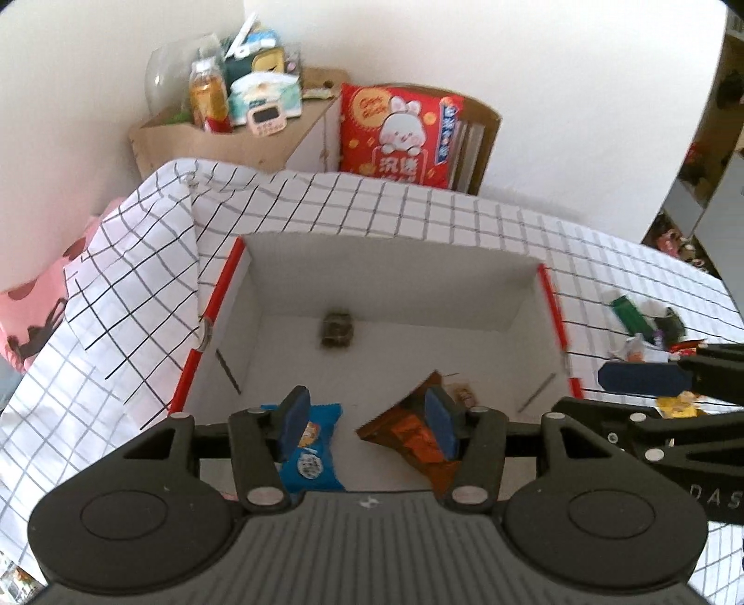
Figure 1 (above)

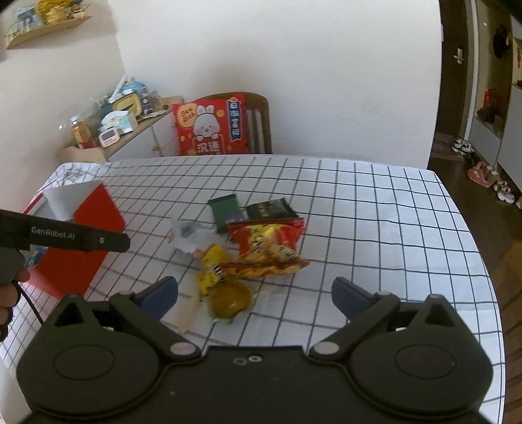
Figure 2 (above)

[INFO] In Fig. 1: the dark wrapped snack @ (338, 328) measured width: 3 cm
